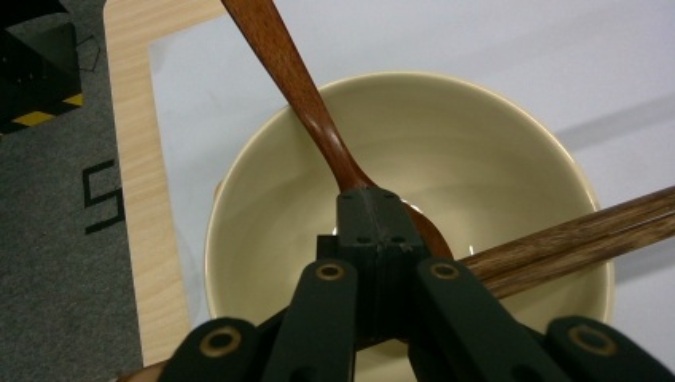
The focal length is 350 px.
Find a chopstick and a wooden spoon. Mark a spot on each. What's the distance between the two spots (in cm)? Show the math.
Chopstick: at (535, 258), depth ≈ 9.1 cm
Wooden spoon: at (288, 74), depth ≈ 11.6 cm
Difference in the image plane ≈ 9.0 cm
Depth difference = 11.6 - 9.1 = 2.5 cm
Total distance = √(difference in the image plane² + depth difference²) = √(9.0² + 2.5²) = 9.3 cm
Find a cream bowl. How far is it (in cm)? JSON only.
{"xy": [446, 144], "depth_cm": 14.1}
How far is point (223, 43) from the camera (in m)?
0.23
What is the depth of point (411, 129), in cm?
14.1
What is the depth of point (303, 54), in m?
0.22
